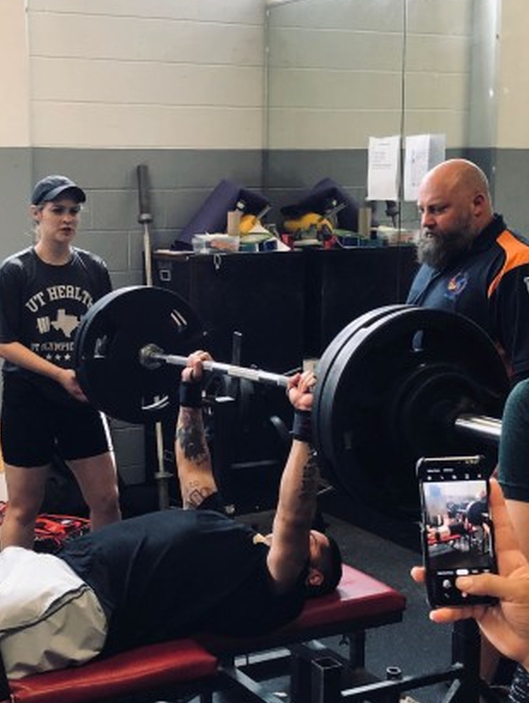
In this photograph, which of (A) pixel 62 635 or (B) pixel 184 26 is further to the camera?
(B) pixel 184 26

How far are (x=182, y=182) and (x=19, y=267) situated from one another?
5.06ft

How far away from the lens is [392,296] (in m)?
4.64

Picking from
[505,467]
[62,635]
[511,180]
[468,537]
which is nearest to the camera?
[468,537]

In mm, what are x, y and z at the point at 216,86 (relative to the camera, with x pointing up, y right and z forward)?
(1211, -224, 5182)

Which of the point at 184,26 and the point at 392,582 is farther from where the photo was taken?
the point at 184,26

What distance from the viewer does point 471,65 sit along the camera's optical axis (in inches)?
164

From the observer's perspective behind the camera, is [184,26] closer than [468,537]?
No

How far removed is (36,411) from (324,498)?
5.33 ft

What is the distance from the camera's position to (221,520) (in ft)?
8.40

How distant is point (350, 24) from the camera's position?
475 cm

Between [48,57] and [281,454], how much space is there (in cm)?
200

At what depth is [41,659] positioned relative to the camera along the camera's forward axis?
7.29ft

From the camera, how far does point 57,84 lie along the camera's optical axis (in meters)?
4.78

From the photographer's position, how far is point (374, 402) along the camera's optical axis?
6.17 ft

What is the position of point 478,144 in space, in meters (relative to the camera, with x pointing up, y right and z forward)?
(0.75, 0.77, 4.17)

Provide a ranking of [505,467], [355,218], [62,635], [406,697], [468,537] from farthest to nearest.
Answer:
[355,218] → [406,697] → [62,635] → [505,467] → [468,537]

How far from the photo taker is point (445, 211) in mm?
3108

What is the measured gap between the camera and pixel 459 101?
4240 mm

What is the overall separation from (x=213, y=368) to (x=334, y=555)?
577 millimetres

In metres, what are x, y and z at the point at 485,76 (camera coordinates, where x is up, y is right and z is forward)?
(0.98, 0.78, 4.12)

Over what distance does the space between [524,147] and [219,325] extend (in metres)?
1.48

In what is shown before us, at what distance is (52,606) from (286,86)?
11.3 feet
